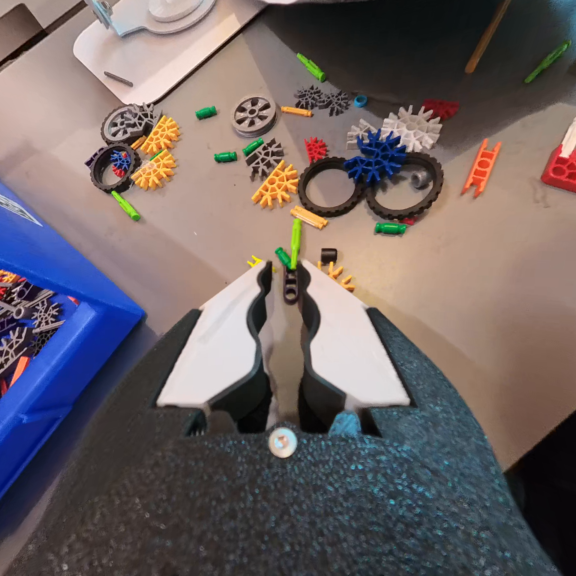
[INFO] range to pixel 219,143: 20.1 centimeters
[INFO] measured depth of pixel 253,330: 9.0 centimeters
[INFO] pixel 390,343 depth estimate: 8.0 centimeters
